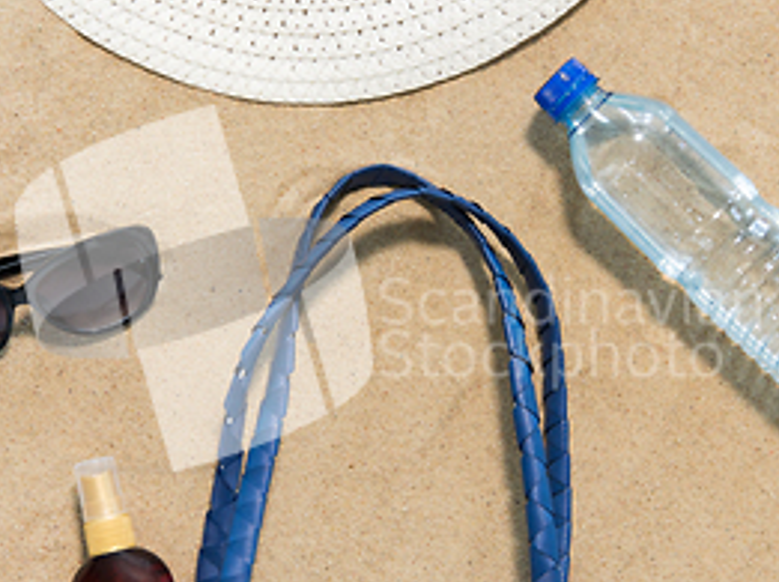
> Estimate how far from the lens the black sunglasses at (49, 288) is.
Depth: 71.3cm.
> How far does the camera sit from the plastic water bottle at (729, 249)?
72.5cm.
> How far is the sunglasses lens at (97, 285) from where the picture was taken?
Its depth is about 71.5cm.
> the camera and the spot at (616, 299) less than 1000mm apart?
yes
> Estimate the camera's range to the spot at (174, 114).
About 73.3cm.
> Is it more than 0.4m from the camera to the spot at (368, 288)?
yes
